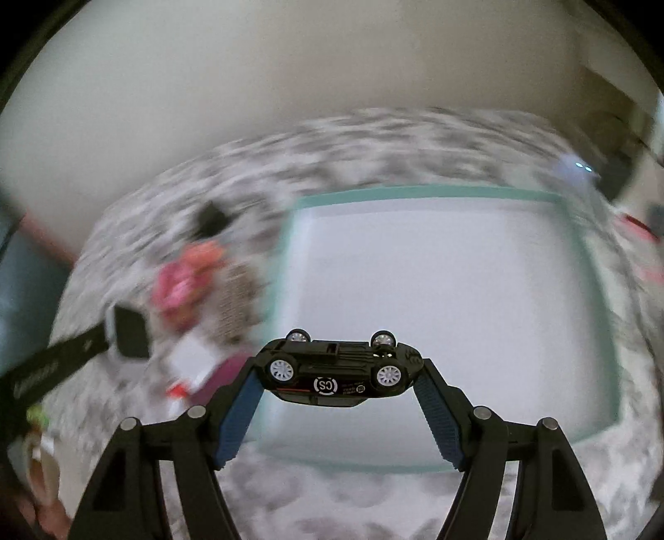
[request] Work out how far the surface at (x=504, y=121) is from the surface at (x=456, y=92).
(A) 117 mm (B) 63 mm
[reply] (A) 117 mm
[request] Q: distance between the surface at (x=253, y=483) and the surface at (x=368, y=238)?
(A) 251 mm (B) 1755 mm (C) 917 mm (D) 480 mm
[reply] (A) 251 mm
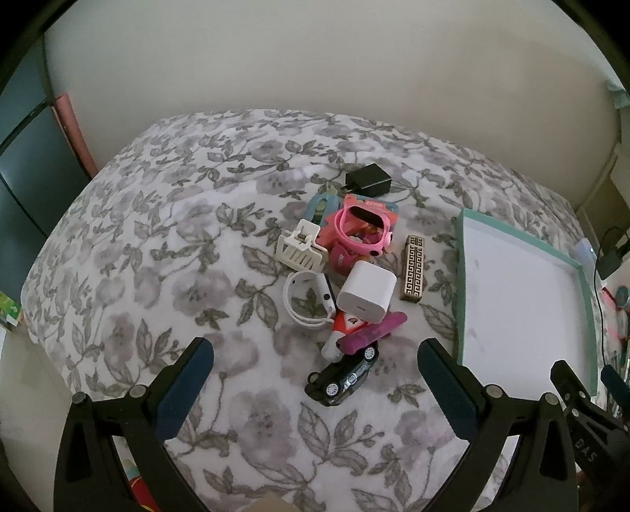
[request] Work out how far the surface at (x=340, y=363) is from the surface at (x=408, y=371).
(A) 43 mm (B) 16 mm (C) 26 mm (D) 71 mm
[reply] (D) 71 mm
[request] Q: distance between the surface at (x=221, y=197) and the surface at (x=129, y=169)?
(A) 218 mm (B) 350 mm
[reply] (B) 350 mm
